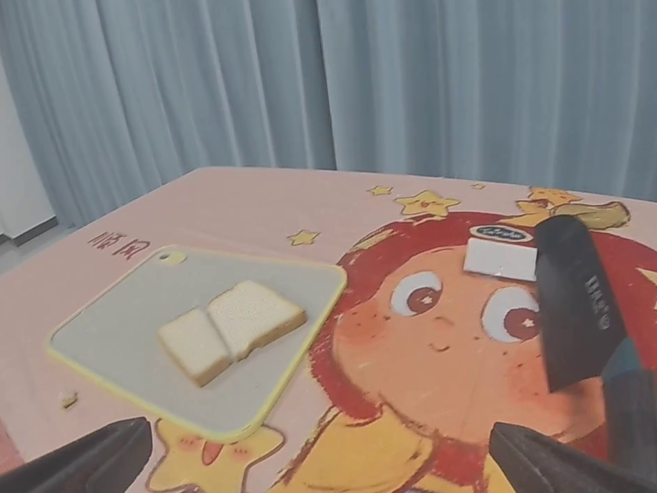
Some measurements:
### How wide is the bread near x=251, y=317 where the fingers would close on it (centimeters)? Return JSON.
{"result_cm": 5.9}

